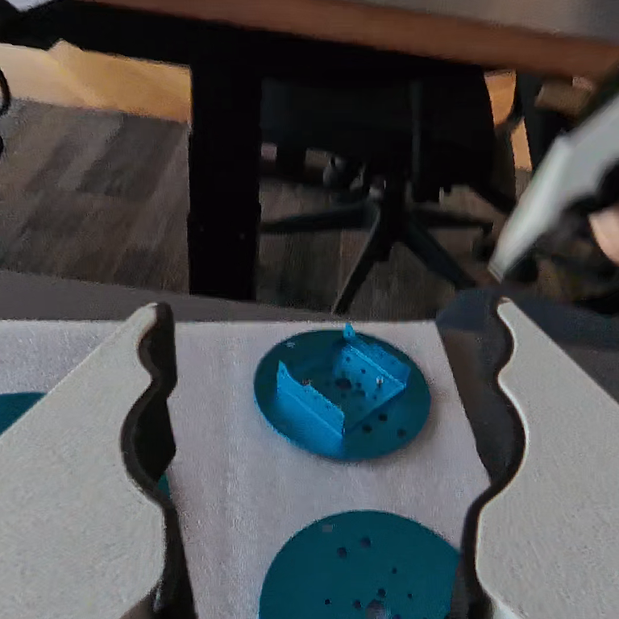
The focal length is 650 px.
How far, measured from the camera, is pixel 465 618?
2.88 inches

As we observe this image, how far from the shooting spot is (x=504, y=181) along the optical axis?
122.4 cm

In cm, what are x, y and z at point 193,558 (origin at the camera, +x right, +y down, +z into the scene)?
(-4.0, 8.9, 22.4)

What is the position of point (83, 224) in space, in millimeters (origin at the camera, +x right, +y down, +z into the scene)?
(-540, -194, 1616)

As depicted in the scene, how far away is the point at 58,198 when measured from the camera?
1.689 metres

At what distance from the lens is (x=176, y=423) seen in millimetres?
271

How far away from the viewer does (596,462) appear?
3.37 inches

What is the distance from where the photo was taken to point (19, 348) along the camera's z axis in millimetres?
297

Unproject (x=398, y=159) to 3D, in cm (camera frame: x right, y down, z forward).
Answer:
(15.3, -24.4, 110.6)

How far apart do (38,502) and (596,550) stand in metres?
0.069

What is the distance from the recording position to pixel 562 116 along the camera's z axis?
1022mm

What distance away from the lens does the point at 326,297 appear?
1494 mm

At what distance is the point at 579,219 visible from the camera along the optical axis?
25.6cm
